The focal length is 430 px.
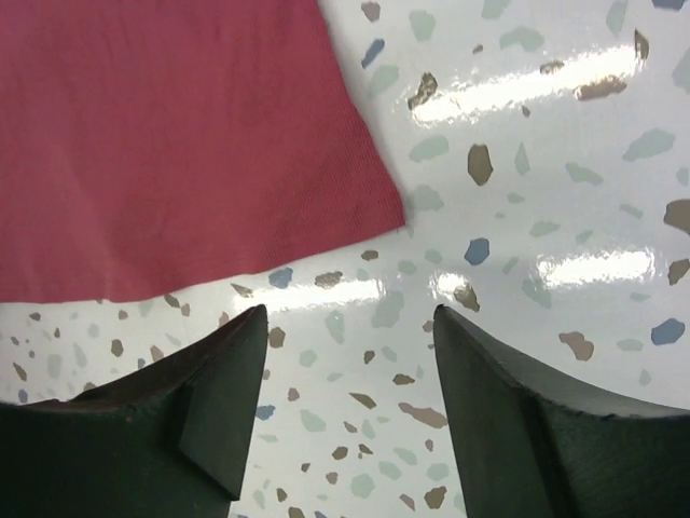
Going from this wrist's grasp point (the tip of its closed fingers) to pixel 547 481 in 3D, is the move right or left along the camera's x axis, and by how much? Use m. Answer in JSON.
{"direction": "right", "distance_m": 0.031}

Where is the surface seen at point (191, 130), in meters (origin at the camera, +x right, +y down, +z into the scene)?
(-0.102, -0.085, 0.264)

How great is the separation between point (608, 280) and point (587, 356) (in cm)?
4.3

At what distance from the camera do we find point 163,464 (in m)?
0.07

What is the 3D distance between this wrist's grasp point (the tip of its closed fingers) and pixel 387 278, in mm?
102

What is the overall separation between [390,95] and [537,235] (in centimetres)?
10.6

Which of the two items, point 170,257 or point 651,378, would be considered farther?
point 170,257

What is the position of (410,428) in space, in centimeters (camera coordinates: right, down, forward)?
(3.6, 10.3, 26.8)

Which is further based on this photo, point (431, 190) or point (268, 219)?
point (268, 219)

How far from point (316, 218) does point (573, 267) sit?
0.14 m

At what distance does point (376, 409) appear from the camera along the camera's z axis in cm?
27.2

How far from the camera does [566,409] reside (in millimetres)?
61

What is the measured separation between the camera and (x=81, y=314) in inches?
13.24

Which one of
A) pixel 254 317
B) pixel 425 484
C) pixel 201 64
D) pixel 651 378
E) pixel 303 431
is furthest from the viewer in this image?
pixel 303 431

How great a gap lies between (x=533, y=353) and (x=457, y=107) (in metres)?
0.14

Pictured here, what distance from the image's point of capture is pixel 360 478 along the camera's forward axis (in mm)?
289

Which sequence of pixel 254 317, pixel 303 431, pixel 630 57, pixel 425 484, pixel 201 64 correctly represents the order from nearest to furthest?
1. pixel 254 317
2. pixel 630 57
3. pixel 201 64
4. pixel 425 484
5. pixel 303 431

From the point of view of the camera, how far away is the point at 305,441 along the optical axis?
0.972 feet

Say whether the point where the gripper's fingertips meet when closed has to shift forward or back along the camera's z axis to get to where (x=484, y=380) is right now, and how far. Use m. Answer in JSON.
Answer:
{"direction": "back", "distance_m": 0.055}

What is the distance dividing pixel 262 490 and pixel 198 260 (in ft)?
0.60

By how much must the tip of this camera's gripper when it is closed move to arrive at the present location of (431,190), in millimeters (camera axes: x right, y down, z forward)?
(43, -58, 79)

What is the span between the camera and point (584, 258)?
8.38 inches

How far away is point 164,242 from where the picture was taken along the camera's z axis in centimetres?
28.6

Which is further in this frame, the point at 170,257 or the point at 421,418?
the point at 170,257

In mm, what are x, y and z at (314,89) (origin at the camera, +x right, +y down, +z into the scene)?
(-22, -96, 231)

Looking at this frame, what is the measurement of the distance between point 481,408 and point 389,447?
0.20 metres

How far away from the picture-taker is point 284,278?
0.886 ft
